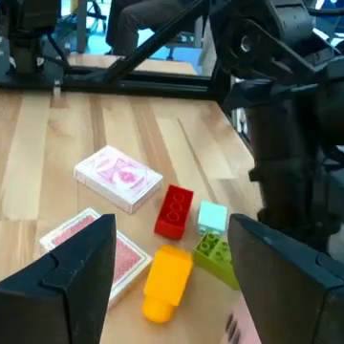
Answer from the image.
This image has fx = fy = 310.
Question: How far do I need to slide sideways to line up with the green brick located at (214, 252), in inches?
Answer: right by 2.2 in

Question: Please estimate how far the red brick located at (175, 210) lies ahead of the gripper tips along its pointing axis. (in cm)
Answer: 21.8 cm

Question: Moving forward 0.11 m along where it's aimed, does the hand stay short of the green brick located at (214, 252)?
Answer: yes

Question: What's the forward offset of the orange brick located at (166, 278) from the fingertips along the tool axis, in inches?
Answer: 4.7 in

